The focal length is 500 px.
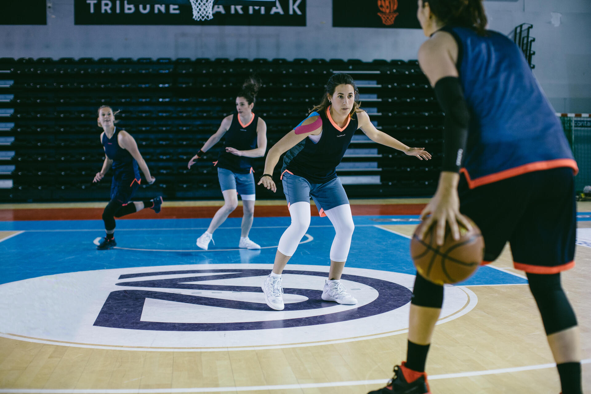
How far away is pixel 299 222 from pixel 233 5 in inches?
326

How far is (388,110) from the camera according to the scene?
44.0 feet

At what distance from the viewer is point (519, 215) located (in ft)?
5.55

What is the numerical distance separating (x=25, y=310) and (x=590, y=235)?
6.39 metres

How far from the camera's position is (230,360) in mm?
2381

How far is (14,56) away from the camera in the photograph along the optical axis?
12.6m

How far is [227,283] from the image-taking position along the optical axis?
401 cm

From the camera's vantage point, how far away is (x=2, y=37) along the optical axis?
1250cm

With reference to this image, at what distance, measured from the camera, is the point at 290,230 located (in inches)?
133

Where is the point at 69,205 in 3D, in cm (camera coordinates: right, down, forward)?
(-509, 18, 1119)

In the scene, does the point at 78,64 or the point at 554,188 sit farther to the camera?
the point at 78,64

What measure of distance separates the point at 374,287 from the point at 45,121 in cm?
1127

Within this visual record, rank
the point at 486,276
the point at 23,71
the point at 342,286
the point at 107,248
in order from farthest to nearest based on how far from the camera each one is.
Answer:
the point at 23,71 → the point at 107,248 → the point at 486,276 → the point at 342,286

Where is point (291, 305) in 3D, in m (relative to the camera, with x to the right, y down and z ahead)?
(-0.03, 0.74, 3.38)

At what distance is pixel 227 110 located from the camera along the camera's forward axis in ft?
41.7

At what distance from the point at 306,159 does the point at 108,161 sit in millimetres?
3583

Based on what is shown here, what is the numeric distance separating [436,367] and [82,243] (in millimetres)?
4990

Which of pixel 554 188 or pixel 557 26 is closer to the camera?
pixel 554 188

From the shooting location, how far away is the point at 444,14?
5.84 ft

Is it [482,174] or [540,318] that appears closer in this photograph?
[482,174]

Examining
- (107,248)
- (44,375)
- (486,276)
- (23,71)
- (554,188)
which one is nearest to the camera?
(554,188)

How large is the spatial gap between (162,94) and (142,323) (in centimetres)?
1061

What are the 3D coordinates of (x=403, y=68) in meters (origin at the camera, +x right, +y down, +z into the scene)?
(2.86, -3.41, 13.17)
